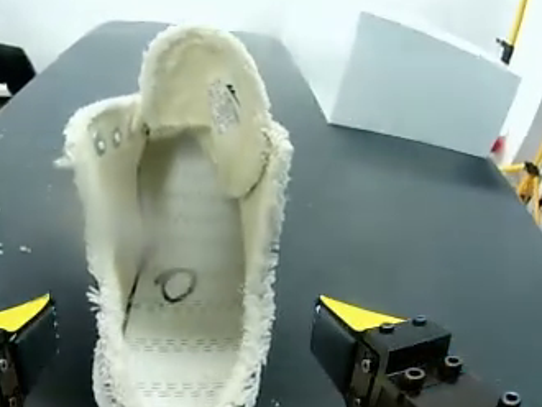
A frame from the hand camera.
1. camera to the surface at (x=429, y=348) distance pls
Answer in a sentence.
The camera sees the surface at (x=429, y=348) at a depth of 8 cm.
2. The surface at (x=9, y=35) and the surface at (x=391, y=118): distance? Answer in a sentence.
A straight line from the surface at (x=9, y=35) to the surface at (x=391, y=118) would be 177 cm long.
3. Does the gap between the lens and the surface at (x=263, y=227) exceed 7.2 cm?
yes
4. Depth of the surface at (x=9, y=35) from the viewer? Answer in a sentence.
From the lens, the surface at (x=9, y=35) is about 120 cm away.
